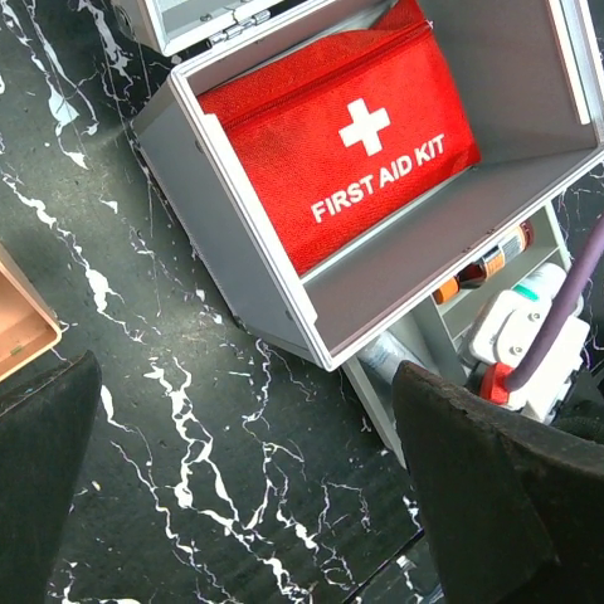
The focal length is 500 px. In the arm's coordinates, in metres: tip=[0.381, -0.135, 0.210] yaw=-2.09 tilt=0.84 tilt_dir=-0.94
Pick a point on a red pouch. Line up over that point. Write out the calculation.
Red pouch: pixel (346, 128)
Where the gripper would land: (125, 300)
Gap right in the image ≈ 0.141 m
Gap up in the image ≈ 0.113 m
Image right, in the arm's axes = (cos(yaw), sin(yaw)) = (cos(-2.09), sin(-2.09)) = (-0.496, -0.868)
Image up, in the arm's axes = (-sin(yaw), cos(yaw)) = (0.868, -0.496)
Move = gap right × image right + gap up × image up = 0.141 × (-0.496, -0.868) + 0.113 × (0.868, -0.496) = (0.028, -0.178) m
Target = tip + move = (0.381, -0.135) + (0.028, -0.178) = (0.409, -0.313) m
Distance to move = √(0.028² + (-0.178)²) = 0.180 m
Already lined up (within 0.02 m)? 0.180 ≥ 0.02, so no
